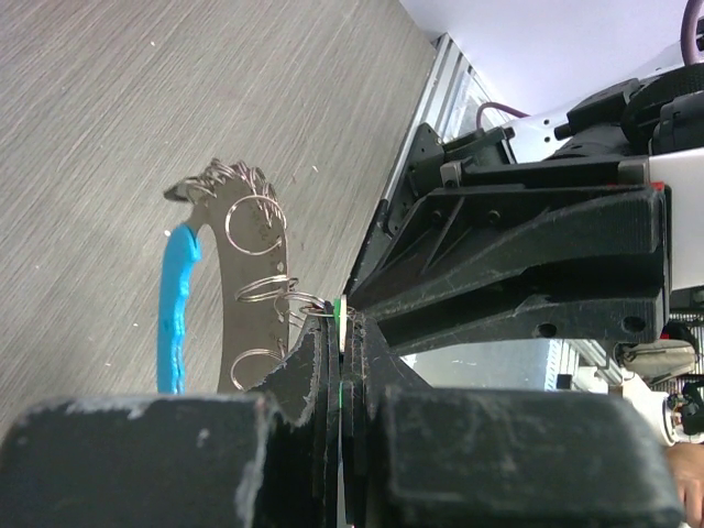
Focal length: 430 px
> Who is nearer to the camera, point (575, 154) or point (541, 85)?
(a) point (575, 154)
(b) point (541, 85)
a
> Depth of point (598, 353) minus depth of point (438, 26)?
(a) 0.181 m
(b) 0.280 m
a
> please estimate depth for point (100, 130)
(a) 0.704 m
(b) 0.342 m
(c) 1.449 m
b
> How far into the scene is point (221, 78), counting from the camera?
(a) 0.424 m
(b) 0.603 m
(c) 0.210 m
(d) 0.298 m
a
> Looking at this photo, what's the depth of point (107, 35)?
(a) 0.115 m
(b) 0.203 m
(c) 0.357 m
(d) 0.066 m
c
